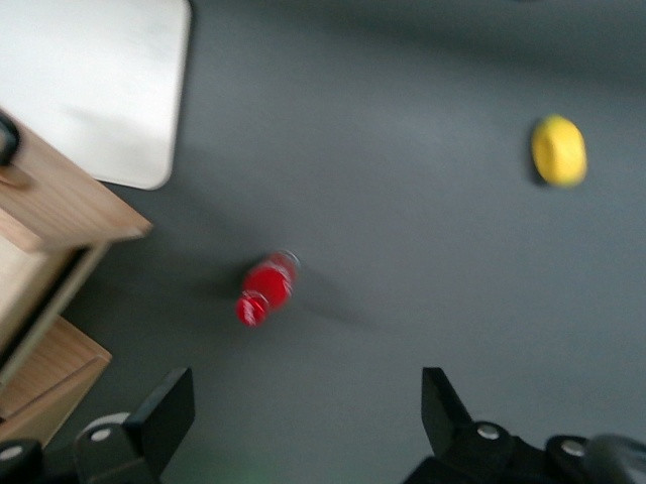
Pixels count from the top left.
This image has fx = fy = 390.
Seen from the camera, the spot at column 565, row 444 lies at a depth of 8.9 cm.
The distance between the lens and the spot at column 306, row 169 is 54.3 cm.
Going straight from the spot at column 545, row 299 to the spot at column 431, row 252 covers 18.1 cm.
The spot at column 545, row 299 appears at a camera distance of 55.9 cm.
The spot at column 429, row 255 has a depth from the camera of 55.5 cm.
The scene depth at the spot at column 542, row 274 is 55.3 cm.
